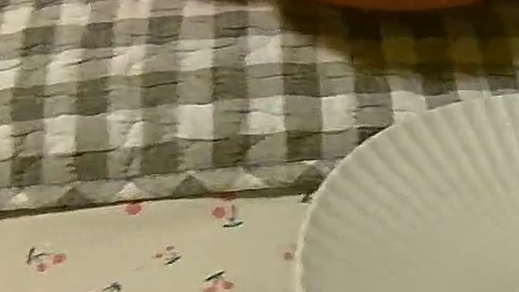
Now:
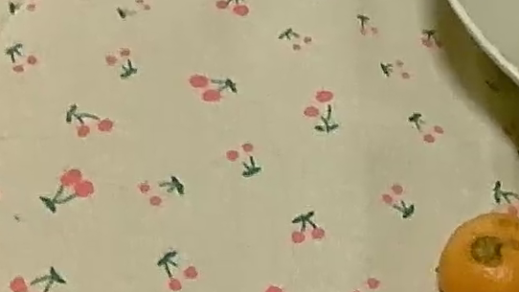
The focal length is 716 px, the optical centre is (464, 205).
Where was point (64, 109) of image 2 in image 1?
out of view
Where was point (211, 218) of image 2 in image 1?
out of view
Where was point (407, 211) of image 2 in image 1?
out of view
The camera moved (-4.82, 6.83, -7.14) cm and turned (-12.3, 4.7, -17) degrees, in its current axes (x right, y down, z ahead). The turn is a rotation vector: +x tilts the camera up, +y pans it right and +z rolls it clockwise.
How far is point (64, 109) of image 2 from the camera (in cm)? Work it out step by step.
Same point in image 1: out of view, so can't triangulate
Depth ~ 20.9 cm
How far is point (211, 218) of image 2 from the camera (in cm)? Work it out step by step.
Same point in image 1: out of view, so can't triangulate
Depth ~ 20.7 cm
